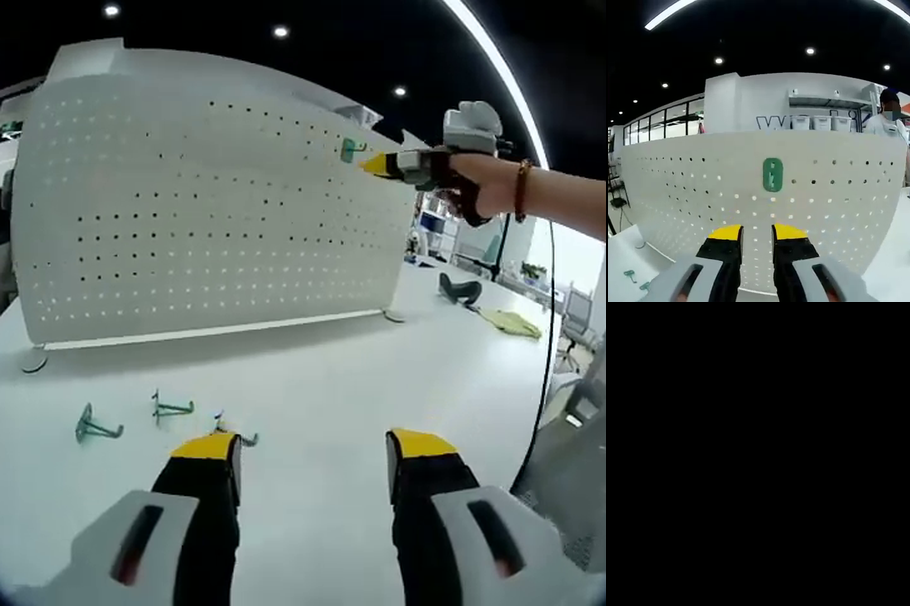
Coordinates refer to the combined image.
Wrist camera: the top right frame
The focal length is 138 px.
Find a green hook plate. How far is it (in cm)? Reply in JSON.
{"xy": [772, 174], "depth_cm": 17.4}
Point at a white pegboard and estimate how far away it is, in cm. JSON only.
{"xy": [677, 188], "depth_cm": 22.2}
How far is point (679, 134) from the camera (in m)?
3.653
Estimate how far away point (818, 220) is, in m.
0.168
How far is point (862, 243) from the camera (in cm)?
15.4
